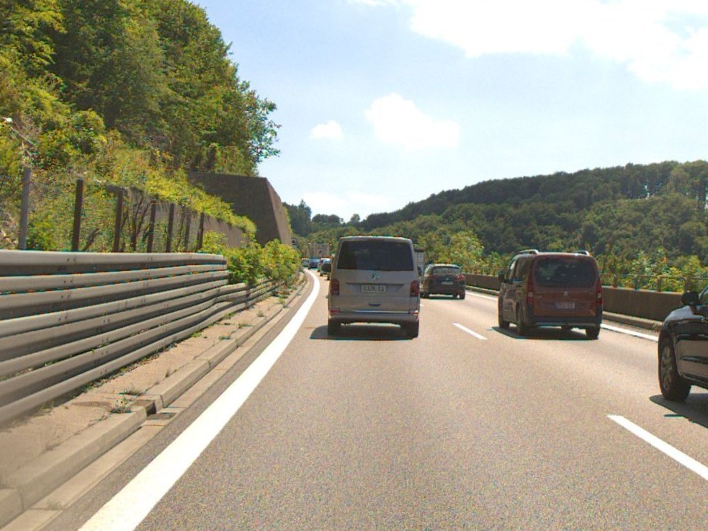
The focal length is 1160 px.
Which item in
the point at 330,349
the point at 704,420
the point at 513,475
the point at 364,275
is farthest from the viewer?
the point at 364,275

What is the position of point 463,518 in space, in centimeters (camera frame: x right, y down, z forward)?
(65, 143, 692)

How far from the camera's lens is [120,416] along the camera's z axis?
34.6 ft

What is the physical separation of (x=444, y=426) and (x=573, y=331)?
54.0 ft

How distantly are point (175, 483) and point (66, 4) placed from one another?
55.4 meters

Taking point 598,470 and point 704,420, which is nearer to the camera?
point 598,470

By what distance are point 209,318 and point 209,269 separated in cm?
113

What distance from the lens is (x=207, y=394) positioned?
13.1 meters

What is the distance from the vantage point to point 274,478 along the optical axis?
822cm

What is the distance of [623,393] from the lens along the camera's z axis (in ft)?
45.2

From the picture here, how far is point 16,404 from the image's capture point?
31.3ft

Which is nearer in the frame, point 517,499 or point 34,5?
point 517,499

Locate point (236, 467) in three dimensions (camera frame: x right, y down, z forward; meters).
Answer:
(-0.86, 1.41, 8.63)

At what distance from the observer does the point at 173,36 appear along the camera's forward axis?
257ft

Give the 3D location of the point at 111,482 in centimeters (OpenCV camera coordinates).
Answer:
(-165, 141, 803)

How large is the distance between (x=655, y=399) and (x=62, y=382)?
260 inches

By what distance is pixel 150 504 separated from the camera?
7.35 metres

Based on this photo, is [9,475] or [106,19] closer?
[9,475]

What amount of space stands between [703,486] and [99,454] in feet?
14.7

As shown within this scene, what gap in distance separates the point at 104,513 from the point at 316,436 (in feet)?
11.2

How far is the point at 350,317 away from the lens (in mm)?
22459

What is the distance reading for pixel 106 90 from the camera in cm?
5930

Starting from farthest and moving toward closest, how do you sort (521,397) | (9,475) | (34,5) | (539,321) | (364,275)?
(34,5), (539,321), (364,275), (521,397), (9,475)
